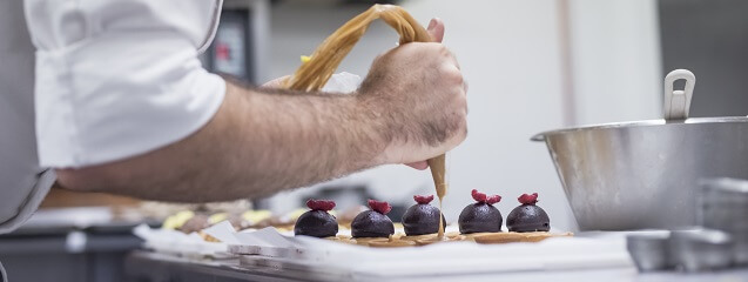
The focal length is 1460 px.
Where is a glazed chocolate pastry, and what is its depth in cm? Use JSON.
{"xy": [527, 216], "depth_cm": 143.0}
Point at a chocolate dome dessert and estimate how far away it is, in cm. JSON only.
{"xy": [480, 215], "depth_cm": 143.5}
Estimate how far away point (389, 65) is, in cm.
132.0
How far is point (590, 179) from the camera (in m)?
1.353
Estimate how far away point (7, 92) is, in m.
1.232
